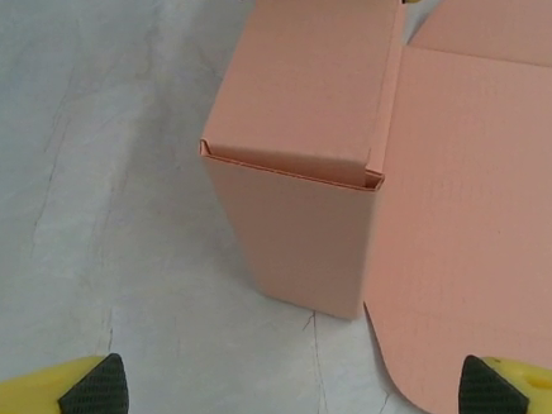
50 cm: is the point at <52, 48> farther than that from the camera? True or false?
False
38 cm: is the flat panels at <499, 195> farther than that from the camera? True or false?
False
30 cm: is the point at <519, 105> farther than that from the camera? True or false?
False
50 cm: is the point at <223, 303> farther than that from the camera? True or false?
False
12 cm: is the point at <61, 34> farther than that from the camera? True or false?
True
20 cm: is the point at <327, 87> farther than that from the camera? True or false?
False
